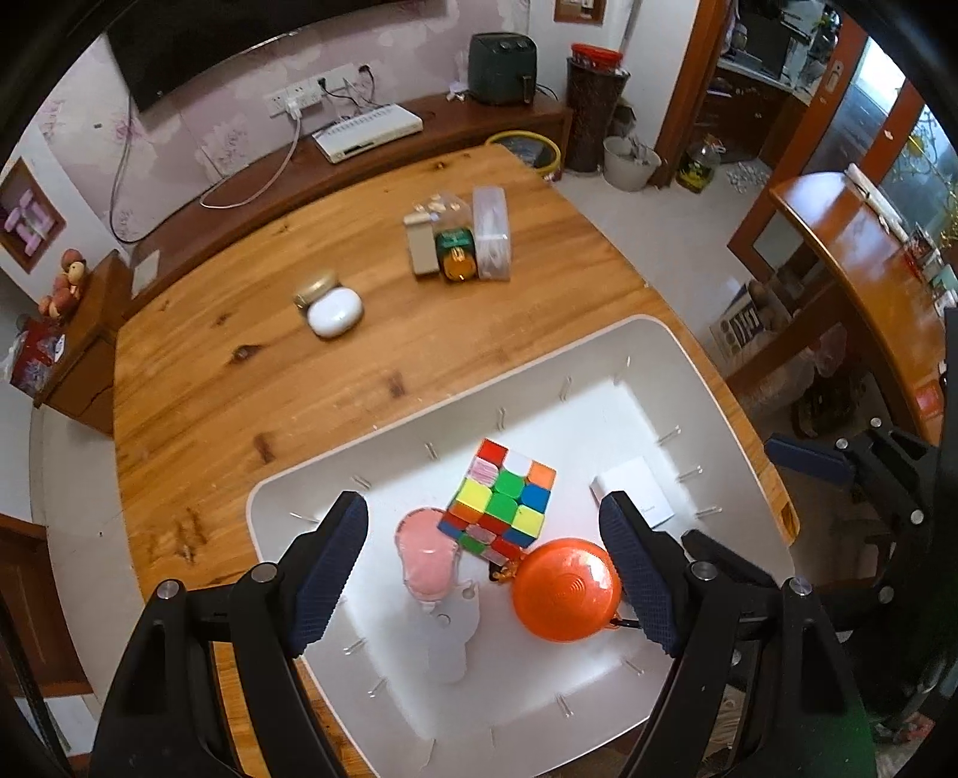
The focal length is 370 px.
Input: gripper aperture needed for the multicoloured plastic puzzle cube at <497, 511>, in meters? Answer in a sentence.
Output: Side to side, the width of the multicoloured plastic puzzle cube at <497, 511> is about 0.054 meters.
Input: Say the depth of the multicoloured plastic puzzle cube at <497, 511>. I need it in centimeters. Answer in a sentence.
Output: The z-distance from the camera to the multicoloured plastic puzzle cube at <497, 511> is 20.4 centimeters.
